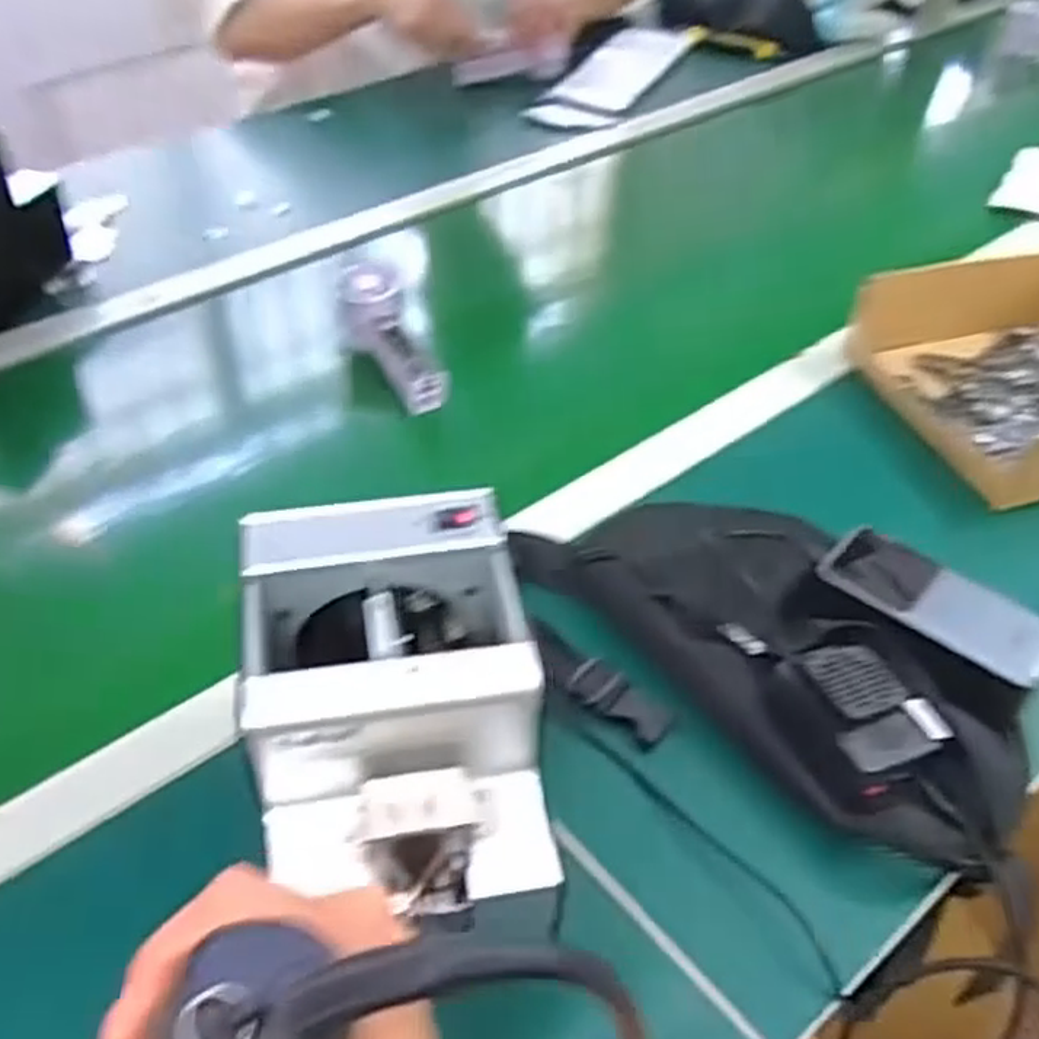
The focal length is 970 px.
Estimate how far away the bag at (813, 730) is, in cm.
56.6
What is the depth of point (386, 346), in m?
0.77
